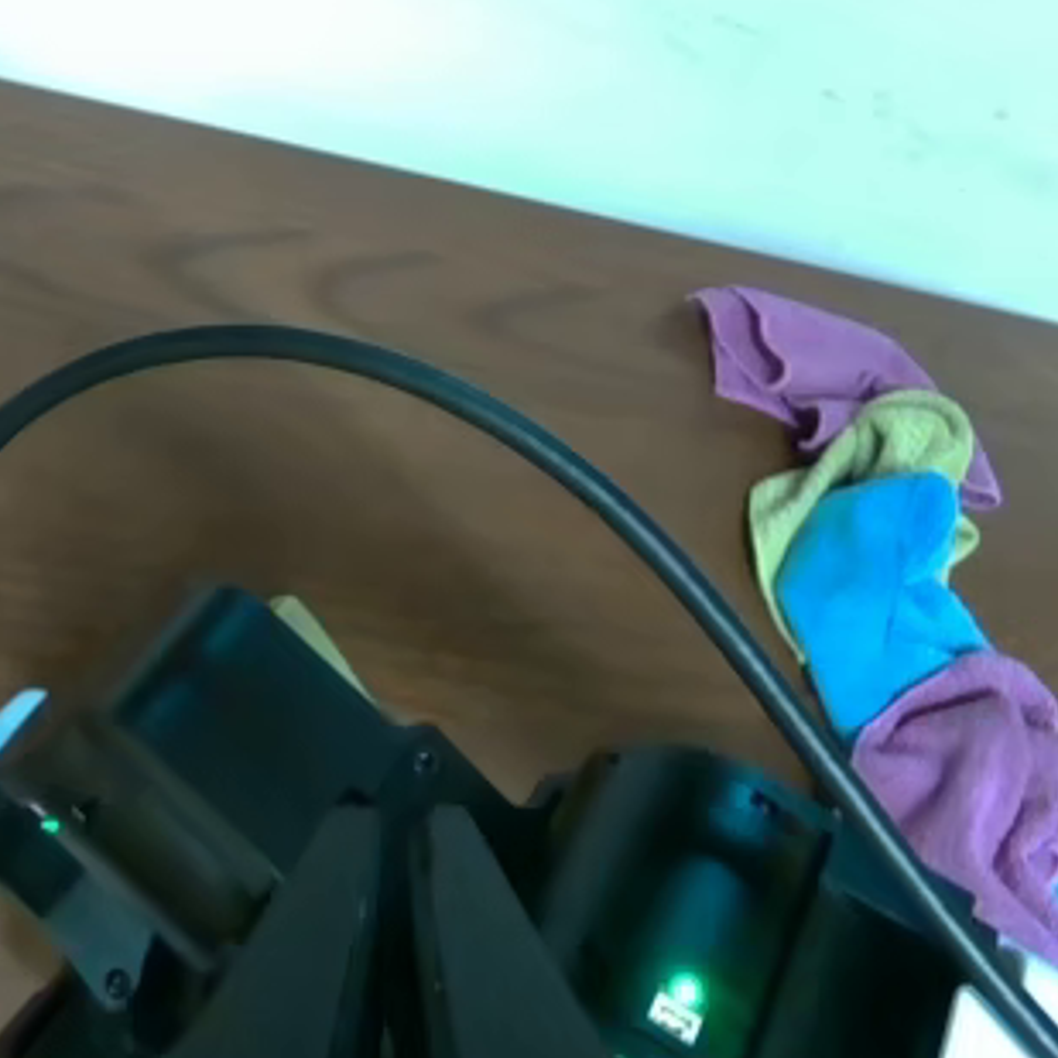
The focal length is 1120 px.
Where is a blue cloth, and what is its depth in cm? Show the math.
Location: (878, 618)
Edges: (842, 491), (925, 679)
Size in pixels = √((925 - 842)² + (679 - 491)²) = 206 px
Actual size ≈ 12.0 cm
Distance = focal length · actual size / size in pixels = 1120 · 12.0 / 206 = 65.2 cm
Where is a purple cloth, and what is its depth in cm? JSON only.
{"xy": [809, 364], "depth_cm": 74.1}
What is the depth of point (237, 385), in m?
0.584
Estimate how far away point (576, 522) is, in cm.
64.4
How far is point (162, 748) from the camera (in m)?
0.199
